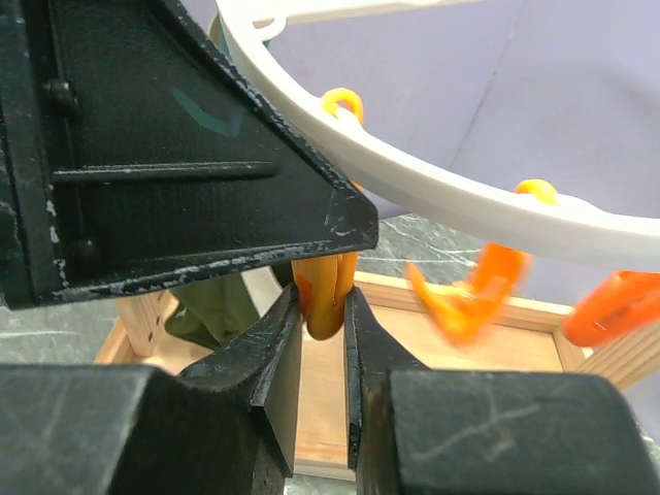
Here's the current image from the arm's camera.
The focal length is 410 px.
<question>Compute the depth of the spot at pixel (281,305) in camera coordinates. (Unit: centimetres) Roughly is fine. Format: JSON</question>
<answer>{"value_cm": 12}</answer>
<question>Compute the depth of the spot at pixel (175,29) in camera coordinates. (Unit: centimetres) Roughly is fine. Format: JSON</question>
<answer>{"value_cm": 8}</answer>
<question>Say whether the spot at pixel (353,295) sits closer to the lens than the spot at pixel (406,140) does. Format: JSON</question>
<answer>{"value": true}</answer>
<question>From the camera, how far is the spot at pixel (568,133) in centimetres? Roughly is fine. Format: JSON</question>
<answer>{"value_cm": 53}</answer>
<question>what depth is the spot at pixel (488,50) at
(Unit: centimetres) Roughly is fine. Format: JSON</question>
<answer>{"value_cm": 58}</answer>
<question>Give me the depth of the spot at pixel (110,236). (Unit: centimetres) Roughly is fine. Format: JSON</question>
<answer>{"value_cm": 8}</answer>
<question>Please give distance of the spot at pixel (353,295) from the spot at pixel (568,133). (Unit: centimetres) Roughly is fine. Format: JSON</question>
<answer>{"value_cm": 52}</answer>
